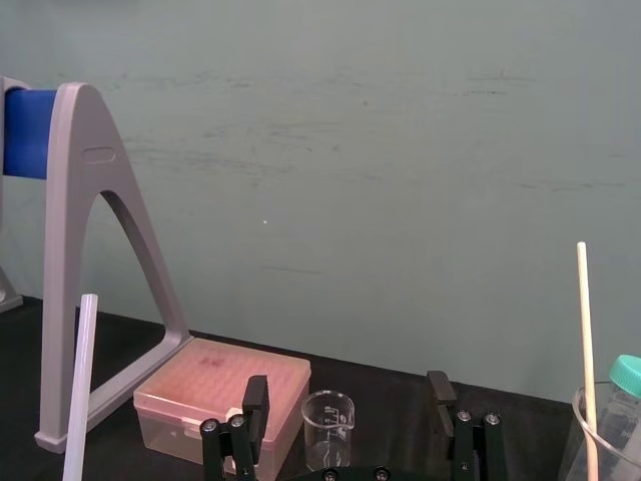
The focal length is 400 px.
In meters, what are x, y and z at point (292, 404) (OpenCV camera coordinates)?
(-0.024, 0.119, 0.297)

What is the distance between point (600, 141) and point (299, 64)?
44.0cm

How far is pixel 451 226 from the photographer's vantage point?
0.619 meters

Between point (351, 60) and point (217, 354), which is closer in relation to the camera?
point (217, 354)

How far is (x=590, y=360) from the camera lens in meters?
0.250

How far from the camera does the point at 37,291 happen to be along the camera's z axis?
3.061ft

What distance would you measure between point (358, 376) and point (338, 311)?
0.330m

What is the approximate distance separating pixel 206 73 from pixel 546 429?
0.671 metres

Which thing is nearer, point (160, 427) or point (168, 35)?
point (160, 427)

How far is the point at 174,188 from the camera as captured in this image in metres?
0.745

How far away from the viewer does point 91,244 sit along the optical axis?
0.834m

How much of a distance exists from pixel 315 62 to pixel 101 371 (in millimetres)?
503

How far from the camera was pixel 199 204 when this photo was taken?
2.430 feet

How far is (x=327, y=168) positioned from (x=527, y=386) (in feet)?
1.642

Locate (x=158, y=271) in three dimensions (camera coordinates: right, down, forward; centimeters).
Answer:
(-16.1, 2.4, 38.3)

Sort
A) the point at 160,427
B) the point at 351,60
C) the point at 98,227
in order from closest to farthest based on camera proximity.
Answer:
the point at 160,427, the point at 351,60, the point at 98,227

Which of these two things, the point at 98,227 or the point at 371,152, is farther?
the point at 98,227

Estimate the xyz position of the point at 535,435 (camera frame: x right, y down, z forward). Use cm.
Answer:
(17.7, 15.9, 32.9)

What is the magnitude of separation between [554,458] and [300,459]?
0.199 metres

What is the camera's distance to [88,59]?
0.708m

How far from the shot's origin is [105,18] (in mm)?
674

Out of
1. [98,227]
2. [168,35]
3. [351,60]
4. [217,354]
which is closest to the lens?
[217,354]

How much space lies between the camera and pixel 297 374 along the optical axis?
0.322 metres
